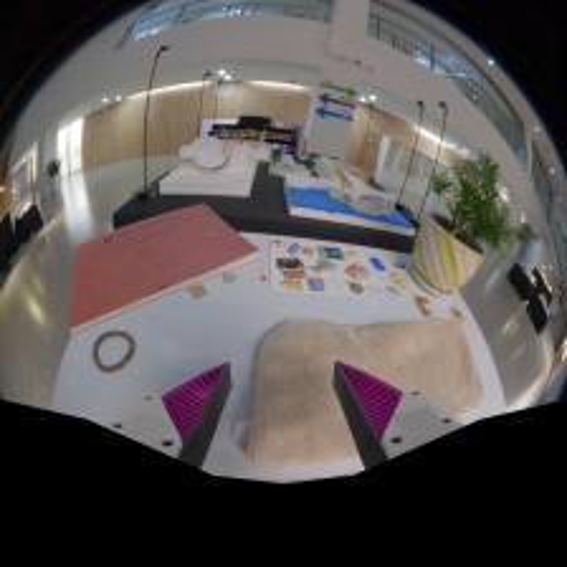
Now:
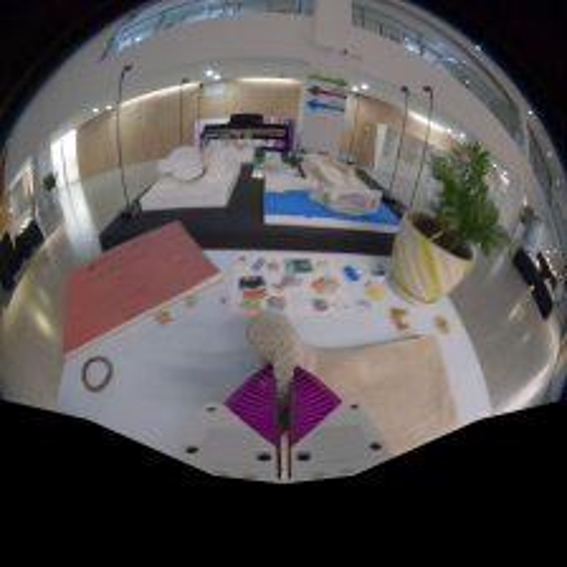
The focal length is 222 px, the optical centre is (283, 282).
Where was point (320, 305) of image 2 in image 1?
[356, 287]
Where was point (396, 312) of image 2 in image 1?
[419, 300]
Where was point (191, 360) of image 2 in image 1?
[234, 334]
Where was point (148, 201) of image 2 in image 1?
[166, 185]
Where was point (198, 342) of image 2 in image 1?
[241, 316]
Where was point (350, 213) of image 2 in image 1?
[369, 213]
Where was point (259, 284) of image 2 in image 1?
[297, 266]
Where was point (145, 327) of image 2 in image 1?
[177, 300]
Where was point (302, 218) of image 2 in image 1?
[325, 213]
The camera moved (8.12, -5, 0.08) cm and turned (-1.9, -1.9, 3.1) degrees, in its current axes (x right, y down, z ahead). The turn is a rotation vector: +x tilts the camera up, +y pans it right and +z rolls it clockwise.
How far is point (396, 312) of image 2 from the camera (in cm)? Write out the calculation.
Match in image 1: (419, 300)
Lens distortion: too large to triangulate
Estimated depth ~ 38.9 cm
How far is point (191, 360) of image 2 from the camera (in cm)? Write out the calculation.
Match in image 1: (234, 334)
Lens distortion: too large to triangulate
Estimated depth ~ 28.4 cm
